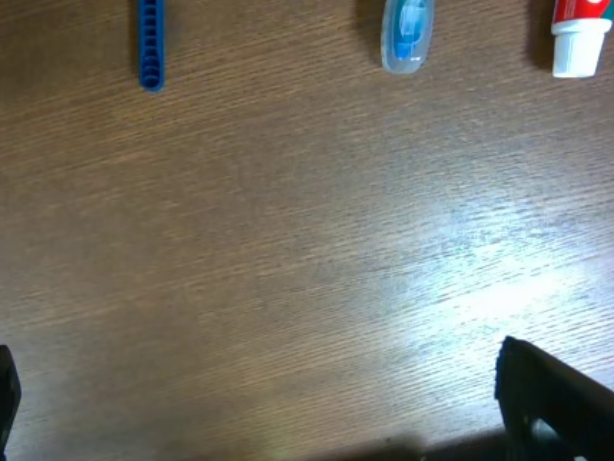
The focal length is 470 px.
Input: Which direction, right or left, would a camera pan that heads away from the red-and-white toothpaste tube?
A) right
B) left
Output: B
Input: To close the horizontal gap between the red-and-white toothpaste tube and the gripper by moving only the red-and-white toothpaste tube, should it be shifted left or right?
A) left
B) right
Output: A
